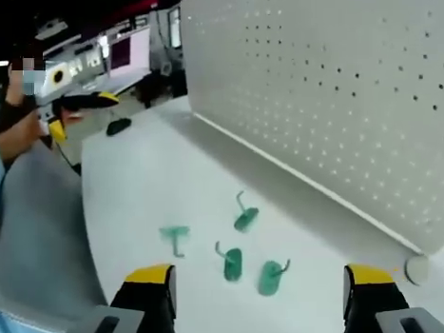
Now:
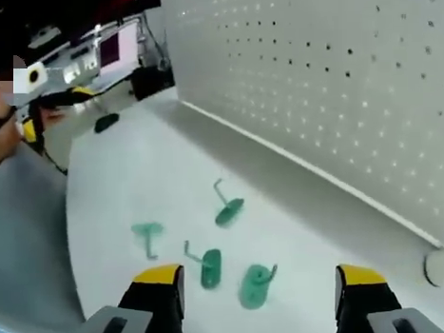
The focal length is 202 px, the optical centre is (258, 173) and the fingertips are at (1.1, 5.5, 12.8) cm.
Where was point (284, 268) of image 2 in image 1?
[294, 264]
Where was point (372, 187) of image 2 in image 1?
[364, 203]
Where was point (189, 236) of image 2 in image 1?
[214, 237]
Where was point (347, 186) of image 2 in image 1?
[343, 201]
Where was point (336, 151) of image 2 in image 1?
[335, 172]
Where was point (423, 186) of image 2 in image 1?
[405, 203]
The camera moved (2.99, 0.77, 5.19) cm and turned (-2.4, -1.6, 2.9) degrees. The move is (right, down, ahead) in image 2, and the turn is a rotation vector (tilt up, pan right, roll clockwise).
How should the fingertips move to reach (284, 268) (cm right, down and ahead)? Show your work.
In image 1: (294, 264)
Lens distortion: too large to triangulate
Estimated depth ≈ 19.0 cm
Right of the camera ≈ 2.6 cm
Down from the camera ≈ 9.8 cm
Offset = (right, down, depth) − fingertips = (2.6, 9.8, 19.0) − (1.1, 5.5, 12.8) = (1.5, 4.3, 6.2) cm
If I closed now, would that point be between the fingertips? no
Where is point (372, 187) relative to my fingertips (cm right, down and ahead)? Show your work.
In image 1: (364, 203)
Lens distortion: too large to triangulate
Estimated depth ≈ 22.9 cm
Right of the camera ≈ 14.5 cm
Down from the camera ≈ 1.9 cm
Offset = (right, down, depth) − fingertips = (14.5, 1.9, 22.9) − (1.1, 5.5, 12.8) = (13.4, -3.6, 10.1) cm
If I closed now, would that point be between the fingertips? no
